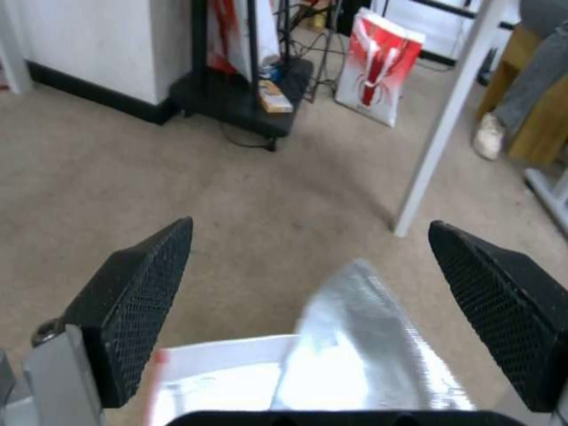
Input: Q: distance between pixel <338, 243> and pixel <528, 306>? [centimetres] Format: JSON
Output: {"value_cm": 68.4}
Input: Depth to pixel <533, 180>, please. [centimetres] Format: JSON
Output: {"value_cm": 119.9}
Input: How far is pixel <442, 68> to pixel <349, 103>? [centimetres] Format: JSON
Output: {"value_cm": 154.1}
Input: Guess how far pixel <349, 103> is from the lens. [centimetres] Format: JSON
Output: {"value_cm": 136.1}
Input: Pixel <442, 68> — depth? [centimetres] Format: JSON
Output: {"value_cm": 239.3}
